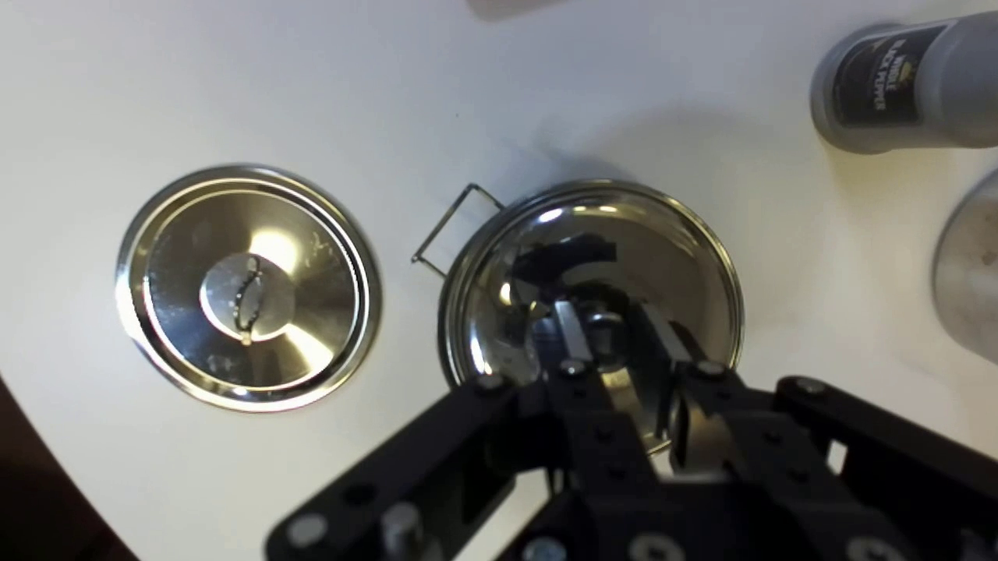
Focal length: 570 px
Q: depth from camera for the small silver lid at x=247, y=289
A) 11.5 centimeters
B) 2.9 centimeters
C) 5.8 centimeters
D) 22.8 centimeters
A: D
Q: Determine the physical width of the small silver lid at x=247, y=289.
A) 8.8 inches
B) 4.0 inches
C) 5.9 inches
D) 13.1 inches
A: B
